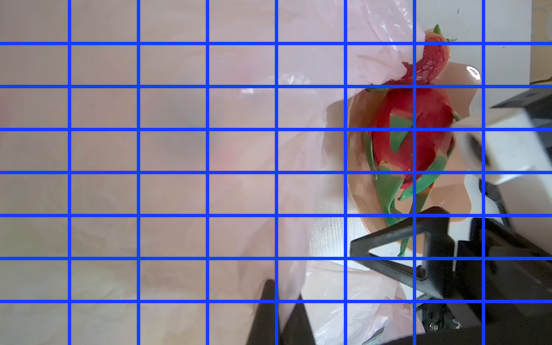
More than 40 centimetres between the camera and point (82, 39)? no
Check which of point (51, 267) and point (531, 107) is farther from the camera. It's point (51, 267).
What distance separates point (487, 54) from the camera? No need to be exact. It's about 42 centimetres away.
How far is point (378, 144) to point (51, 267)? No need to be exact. Roughly 33 centimetres in a straight line.
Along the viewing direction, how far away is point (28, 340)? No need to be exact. Roughly 22 centimetres from the viewpoint.
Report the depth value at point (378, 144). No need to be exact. Approximately 27 centimetres.
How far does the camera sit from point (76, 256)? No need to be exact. 23 centimetres or so.
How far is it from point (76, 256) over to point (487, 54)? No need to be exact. I get 65 centimetres.
